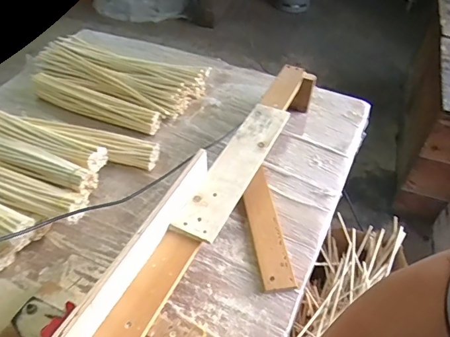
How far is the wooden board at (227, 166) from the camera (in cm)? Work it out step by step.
Edges: (274, 108), (190, 235)
Real size: about 28.9 cm
Size in the image = sqrt((274 - 190)^2 + (235 - 108)^2) = 152 px
Focal length: about 390 px
Depth = focal length * real size / size in the image = 390 * 28.9 / 152 = 74.2 cm
